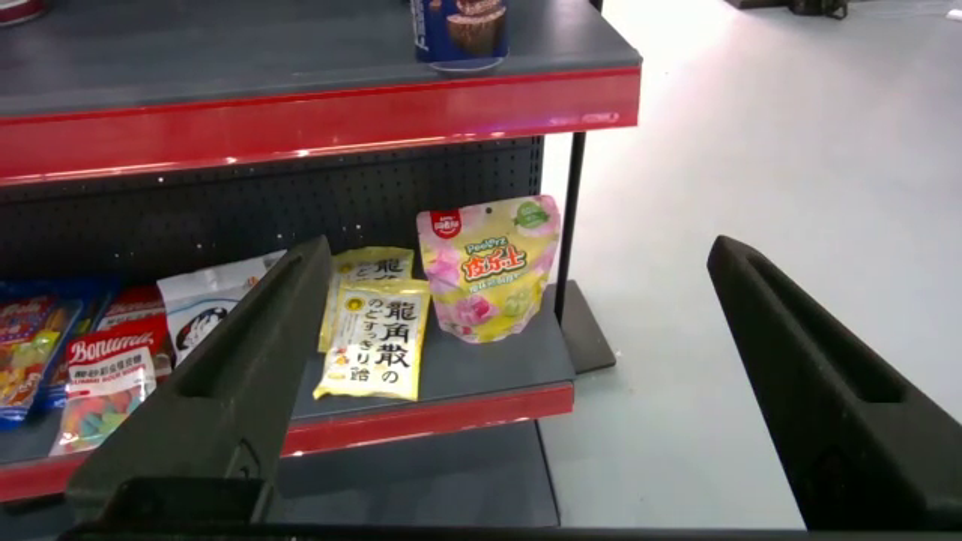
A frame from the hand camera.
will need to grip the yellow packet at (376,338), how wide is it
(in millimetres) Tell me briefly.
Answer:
120 mm or so.
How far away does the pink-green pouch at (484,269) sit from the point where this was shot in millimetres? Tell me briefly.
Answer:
Roughly 622 mm.
